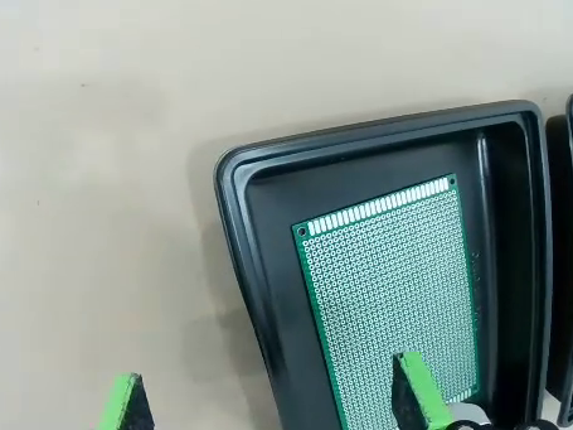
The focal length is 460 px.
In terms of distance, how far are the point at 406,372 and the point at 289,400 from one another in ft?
0.153

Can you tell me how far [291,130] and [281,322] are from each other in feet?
0.244

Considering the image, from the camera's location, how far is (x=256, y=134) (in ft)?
0.545

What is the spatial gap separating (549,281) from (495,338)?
46mm

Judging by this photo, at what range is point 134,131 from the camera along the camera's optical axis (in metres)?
0.152

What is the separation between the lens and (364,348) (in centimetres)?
19.0

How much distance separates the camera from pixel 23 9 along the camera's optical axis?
13.3 centimetres

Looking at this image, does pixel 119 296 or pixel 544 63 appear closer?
pixel 119 296

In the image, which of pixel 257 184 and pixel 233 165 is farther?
pixel 257 184

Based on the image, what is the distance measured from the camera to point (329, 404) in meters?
0.188

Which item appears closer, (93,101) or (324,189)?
(93,101)

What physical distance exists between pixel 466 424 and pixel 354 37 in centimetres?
14.6

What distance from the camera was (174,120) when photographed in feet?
0.511

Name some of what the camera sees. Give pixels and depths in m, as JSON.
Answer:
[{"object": "BCB", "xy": [394, 307], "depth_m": 0.192}]

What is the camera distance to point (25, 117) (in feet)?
0.455

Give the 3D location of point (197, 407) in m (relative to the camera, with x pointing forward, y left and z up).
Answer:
(0.171, 0.036, -0.078)

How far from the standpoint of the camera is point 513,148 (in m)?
0.180

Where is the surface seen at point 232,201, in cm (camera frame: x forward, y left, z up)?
(13.4, 1.6, 0.4)
